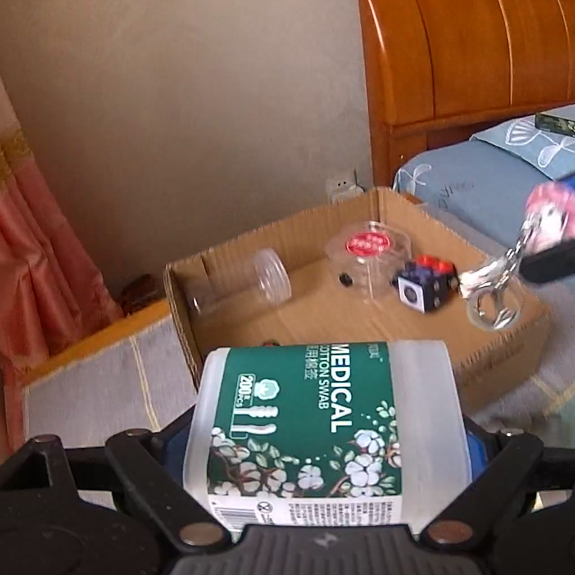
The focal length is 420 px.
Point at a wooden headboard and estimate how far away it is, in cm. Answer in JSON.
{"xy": [501, 42], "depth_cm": 79.8}
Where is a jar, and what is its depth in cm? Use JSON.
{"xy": [370, 257], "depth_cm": 38.9}
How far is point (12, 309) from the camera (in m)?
0.552
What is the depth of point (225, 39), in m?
0.738
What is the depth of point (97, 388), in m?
0.374
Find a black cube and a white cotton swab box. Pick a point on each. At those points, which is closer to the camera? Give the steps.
Black cube: pixel (425, 289), depth ~ 35.7 cm
White cotton swab box: pixel (325, 428), depth ~ 11.2 cm
Depths: 11.2 < 35.7
Answer: white cotton swab box
